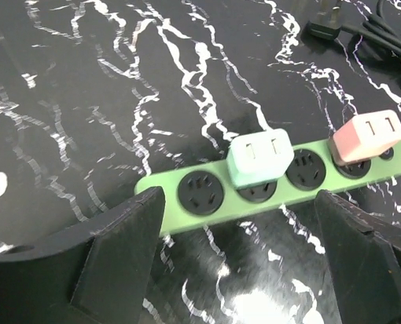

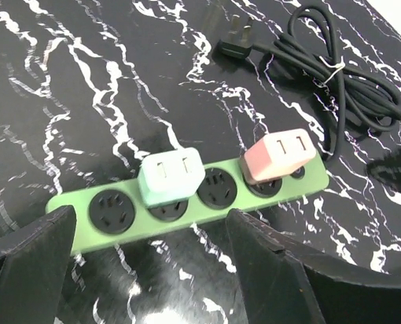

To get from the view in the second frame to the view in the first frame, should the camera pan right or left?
left
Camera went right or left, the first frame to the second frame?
right
